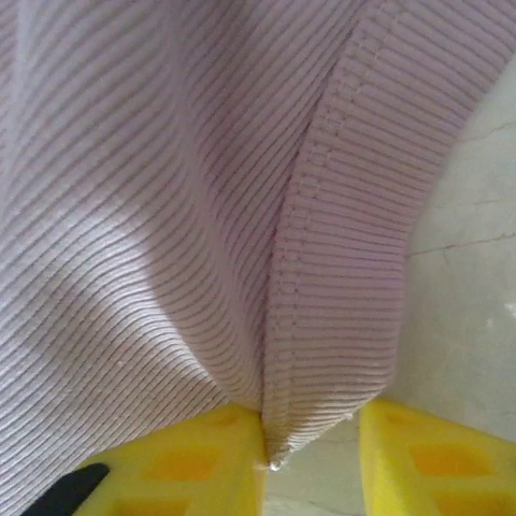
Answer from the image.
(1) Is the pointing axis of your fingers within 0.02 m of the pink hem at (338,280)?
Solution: No
